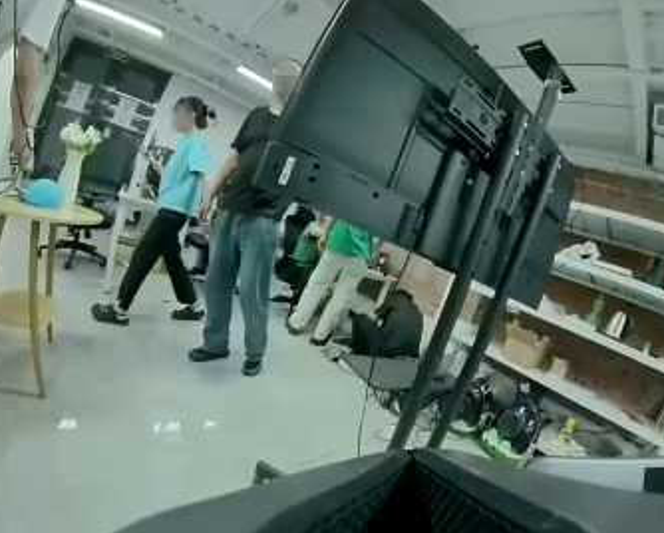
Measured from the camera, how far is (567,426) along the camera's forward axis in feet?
5.07

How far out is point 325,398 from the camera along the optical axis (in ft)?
5.92

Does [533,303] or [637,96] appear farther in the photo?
[637,96]

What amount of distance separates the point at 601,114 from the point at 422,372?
2.83 meters

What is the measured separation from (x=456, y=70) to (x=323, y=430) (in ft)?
5.46

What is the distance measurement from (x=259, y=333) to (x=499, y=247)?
141.4cm

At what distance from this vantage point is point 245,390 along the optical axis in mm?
1632

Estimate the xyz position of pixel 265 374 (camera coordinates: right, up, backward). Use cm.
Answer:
(-44.8, -68.6, -189.0)

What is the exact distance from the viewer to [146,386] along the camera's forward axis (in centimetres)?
135.2

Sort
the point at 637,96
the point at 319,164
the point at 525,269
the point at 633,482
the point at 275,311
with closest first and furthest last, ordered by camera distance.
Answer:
the point at 633,482, the point at 319,164, the point at 525,269, the point at 637,96, the point at 275,311

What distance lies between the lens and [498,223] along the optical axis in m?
0.87

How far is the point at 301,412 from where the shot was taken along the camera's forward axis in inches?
62.00

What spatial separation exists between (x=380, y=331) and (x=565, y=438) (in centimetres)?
164.9

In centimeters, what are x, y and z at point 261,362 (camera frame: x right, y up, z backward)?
(-45.9, -59.4, -185.8)

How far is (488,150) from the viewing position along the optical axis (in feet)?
2.47

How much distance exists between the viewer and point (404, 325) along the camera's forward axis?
2270 millimetres

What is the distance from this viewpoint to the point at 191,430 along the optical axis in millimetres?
1181

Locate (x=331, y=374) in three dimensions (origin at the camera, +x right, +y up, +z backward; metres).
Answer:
(-0.026, -0.804, -2.167)

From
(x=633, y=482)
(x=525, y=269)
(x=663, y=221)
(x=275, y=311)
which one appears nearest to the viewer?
(x=633, y=482)

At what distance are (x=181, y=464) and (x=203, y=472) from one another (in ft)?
0.29

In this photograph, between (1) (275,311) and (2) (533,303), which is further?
(1) (275,311)

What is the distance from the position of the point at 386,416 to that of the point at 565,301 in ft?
6.08

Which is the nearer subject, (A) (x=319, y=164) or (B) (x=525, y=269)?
(A) (x=319, y=164)
